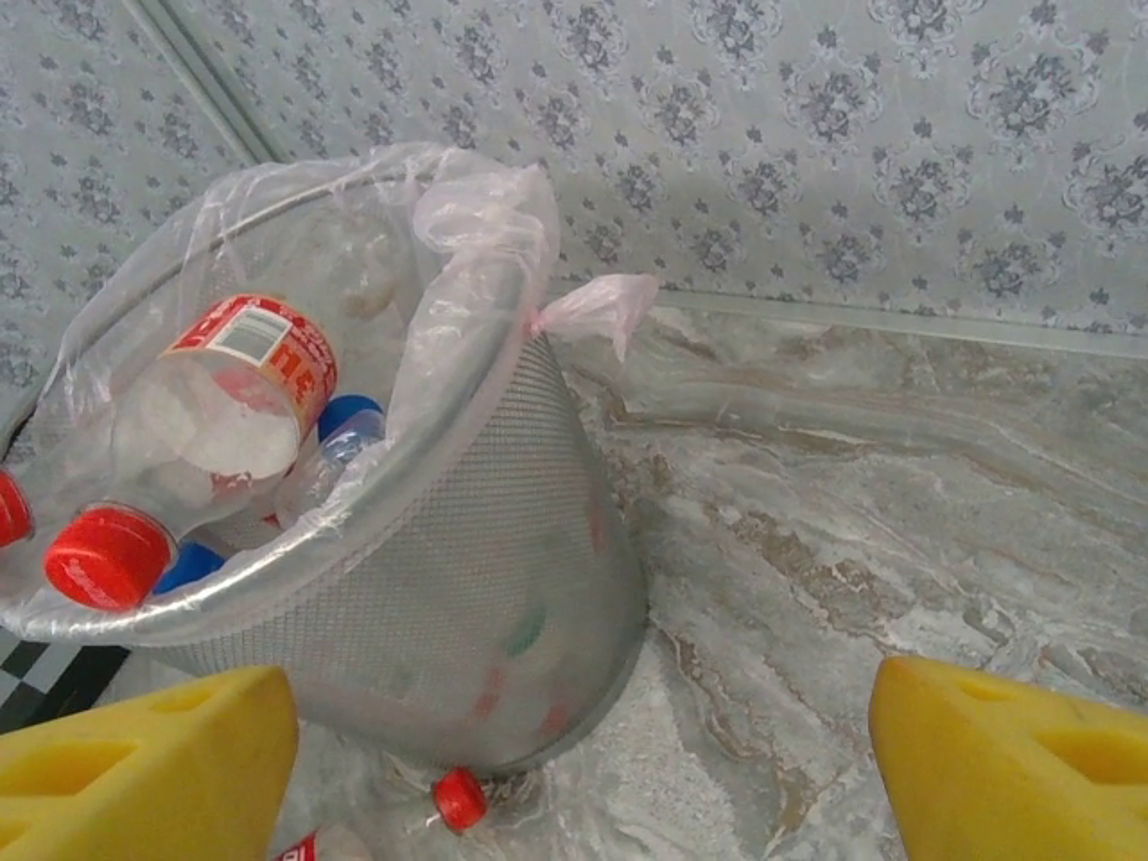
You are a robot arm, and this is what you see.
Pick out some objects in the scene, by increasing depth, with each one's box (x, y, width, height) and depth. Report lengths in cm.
1. clear plastic bottle: [45, 294, 292, 316]; 27.1 cm
2. clear plastic bottle: [0, 409, 113, 138]; 28.1 cm
3. clear plastic bottle: [274, 395, 110, 134]; 29.1 cm
4. silver mesh trash bin: [0, 145, 648, 626]; 30.1 cm
5. clear plastic bag: [0, 144, 657, 504]; 36.9 cm

